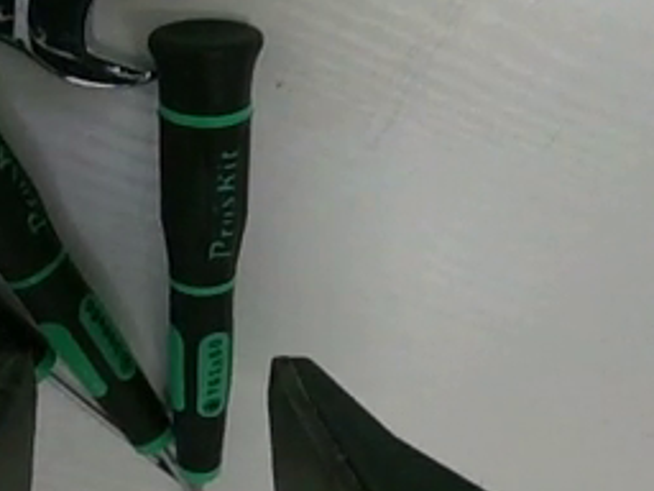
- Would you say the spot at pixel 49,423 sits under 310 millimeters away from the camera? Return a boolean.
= true
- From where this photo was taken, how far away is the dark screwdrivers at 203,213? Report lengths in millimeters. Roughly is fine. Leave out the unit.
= 178
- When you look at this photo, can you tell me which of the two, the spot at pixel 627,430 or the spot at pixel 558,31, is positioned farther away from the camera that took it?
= spot at pixel 627,430
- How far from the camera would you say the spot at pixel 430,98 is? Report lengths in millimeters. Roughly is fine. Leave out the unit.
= 186
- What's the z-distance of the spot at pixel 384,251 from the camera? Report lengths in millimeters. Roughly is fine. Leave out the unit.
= 201
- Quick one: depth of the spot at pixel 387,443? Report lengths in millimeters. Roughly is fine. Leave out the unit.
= 109
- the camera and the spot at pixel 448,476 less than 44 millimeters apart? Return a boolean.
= false
